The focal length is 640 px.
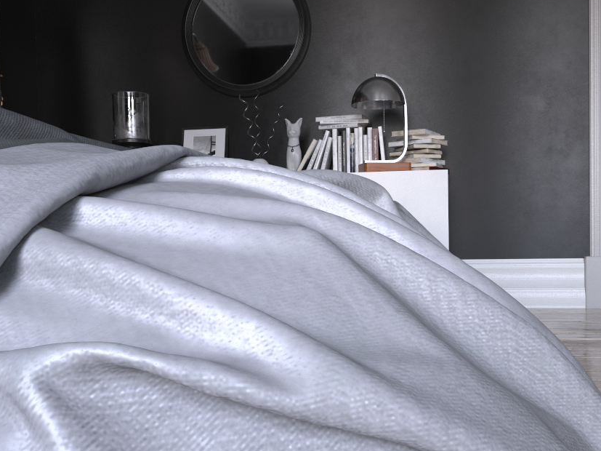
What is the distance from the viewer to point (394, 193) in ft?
12.3

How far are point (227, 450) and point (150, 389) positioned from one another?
7cm

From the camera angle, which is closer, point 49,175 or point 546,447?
point 546,447

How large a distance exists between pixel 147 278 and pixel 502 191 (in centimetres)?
403

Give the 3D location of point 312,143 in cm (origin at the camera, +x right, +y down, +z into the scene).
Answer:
(8, -52, 412)

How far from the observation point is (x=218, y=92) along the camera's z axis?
4600 mm

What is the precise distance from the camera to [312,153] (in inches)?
164

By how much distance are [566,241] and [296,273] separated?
4010 millimetres

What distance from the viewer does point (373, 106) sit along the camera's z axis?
4029mm

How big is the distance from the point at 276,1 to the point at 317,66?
0.53 m

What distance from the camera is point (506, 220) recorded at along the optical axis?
14.0 feet

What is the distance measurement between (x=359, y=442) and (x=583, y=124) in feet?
13.7

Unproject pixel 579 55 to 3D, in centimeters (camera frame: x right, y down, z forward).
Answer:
(181, -110, 419)

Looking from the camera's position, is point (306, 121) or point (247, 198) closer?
point (247, 198)

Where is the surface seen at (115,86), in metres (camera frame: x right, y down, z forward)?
(-1.34, -1.00, 4.73)

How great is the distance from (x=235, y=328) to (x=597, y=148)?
13.7 feet

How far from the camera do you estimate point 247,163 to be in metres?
0.94

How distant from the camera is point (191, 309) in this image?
51cm

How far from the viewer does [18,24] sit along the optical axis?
15.2 ft

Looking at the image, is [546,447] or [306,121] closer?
[546,447]

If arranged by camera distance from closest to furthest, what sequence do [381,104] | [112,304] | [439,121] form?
[112,304] < [381,104] < [439,121]

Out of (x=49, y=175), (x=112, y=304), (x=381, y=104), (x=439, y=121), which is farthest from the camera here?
(x=439, y=121)

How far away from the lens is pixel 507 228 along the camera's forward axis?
14.0 feet
